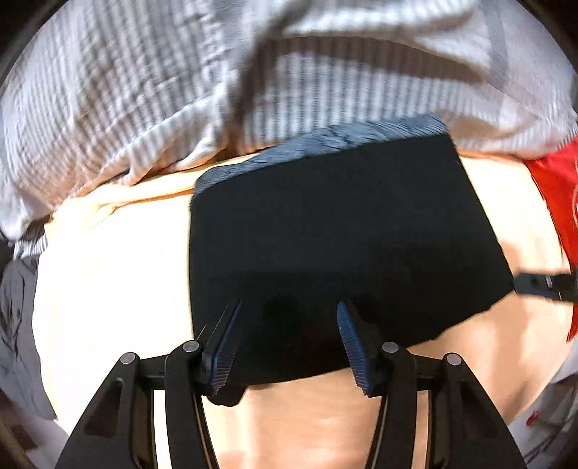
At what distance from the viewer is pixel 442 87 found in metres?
0.156

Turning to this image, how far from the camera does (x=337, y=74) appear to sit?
0.169m

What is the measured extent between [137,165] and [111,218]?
98 mm

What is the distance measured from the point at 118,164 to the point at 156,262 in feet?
0.472

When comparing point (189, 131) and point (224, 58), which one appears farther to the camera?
point (189, 131)

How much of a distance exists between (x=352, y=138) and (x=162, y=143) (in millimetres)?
216

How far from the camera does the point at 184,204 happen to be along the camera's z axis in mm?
260

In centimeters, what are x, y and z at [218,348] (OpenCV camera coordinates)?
(-2.7, 4.0, 7.7)

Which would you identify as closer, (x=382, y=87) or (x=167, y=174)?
(x=382, y=87)

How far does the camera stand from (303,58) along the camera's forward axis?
0.157m

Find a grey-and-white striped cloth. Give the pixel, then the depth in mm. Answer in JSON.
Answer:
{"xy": [180, 90], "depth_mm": 168}

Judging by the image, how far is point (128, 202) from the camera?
0.256 meters

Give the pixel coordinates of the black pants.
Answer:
[343,231]

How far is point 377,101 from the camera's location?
18.8cm

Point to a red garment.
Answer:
(556, 201)

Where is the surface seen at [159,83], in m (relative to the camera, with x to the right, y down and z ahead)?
(-0.132, -0.166, 0.154)

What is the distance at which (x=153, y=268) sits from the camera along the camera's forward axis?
230mm

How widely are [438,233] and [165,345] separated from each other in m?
0.296

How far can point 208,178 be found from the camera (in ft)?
0.755
